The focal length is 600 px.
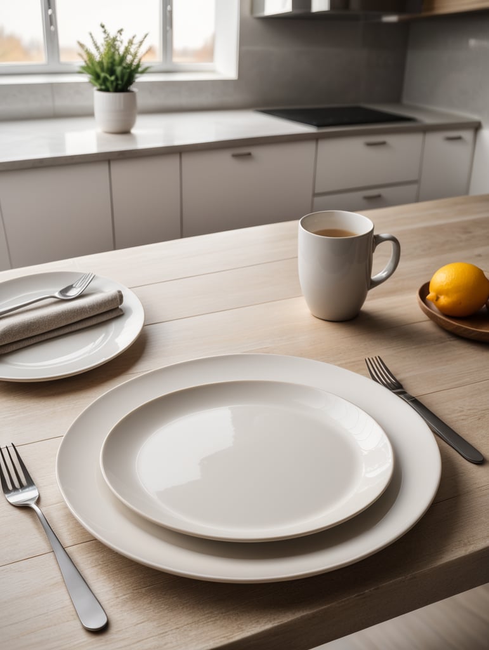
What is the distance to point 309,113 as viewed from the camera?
2.81 meters

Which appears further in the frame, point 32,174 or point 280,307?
point 32,174

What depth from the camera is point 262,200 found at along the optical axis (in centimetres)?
244

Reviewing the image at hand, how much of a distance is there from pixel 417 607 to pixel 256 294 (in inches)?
21.6

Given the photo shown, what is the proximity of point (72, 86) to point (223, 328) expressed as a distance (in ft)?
7.10

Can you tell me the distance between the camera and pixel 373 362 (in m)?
0.76

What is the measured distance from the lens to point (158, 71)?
2.97 metres

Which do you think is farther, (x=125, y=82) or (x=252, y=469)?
(x=125, y=82)

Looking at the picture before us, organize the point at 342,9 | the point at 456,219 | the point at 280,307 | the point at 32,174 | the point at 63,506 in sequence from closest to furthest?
the point at 63,506
the point at 280,307
the point at 456,219
the point at 32,174
the point at 342,9

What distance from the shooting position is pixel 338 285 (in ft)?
2.75

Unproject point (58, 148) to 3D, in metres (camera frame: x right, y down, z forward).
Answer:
(-0.64, -0.60, 2.04)

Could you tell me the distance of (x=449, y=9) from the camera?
261 centimetres

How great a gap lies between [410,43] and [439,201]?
2.26m

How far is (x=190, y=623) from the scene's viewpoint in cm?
43

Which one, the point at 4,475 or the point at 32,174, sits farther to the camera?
the point at 32,174

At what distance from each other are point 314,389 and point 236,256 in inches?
19.6

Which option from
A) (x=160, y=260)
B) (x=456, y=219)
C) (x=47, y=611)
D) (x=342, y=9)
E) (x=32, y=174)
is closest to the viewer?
(x=47, y=611)

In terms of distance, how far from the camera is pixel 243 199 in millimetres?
2406

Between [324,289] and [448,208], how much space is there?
0.66 meters

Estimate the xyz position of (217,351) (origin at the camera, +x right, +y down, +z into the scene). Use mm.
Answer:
(-36, 35, 785)

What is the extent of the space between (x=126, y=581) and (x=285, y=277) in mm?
640

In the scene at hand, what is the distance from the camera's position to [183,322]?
86 centimetres

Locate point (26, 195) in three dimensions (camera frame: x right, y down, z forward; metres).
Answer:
(-0.71, -0.42, 1.94)
